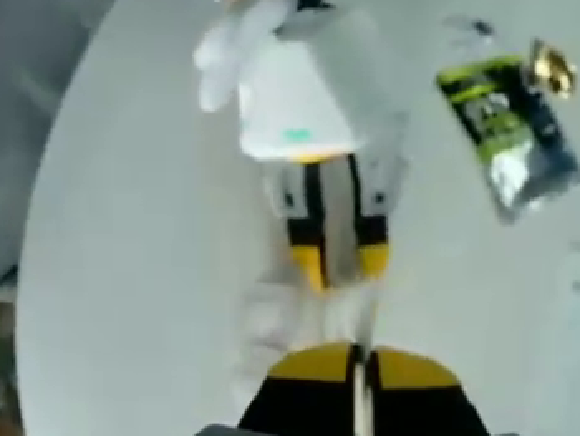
Looking through the camera, the green sachet at x=509, y=135 is about 0.288 meters away.
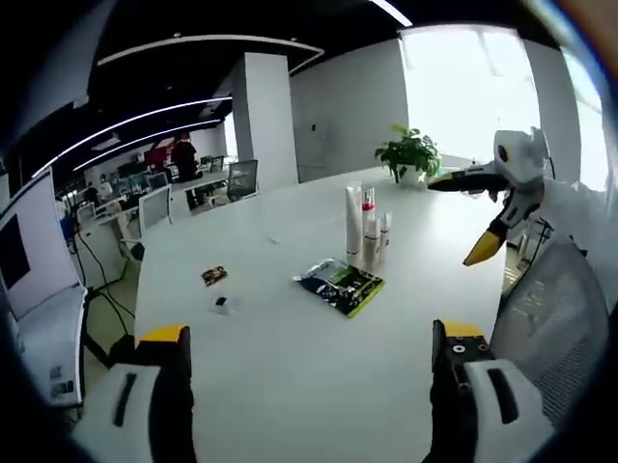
Looking through the camera, the spot at pixel x=393, y=131 is about 2.351 meters away.
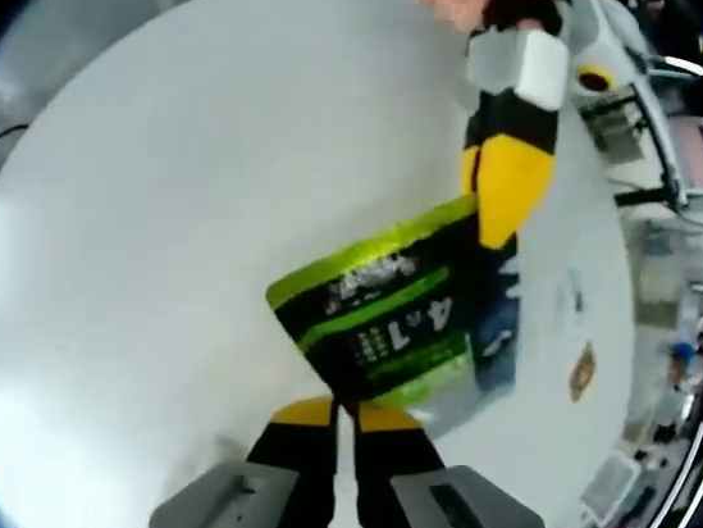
Looking through the camera, the white table at x=178, y=209 is about 0.119 meters away.
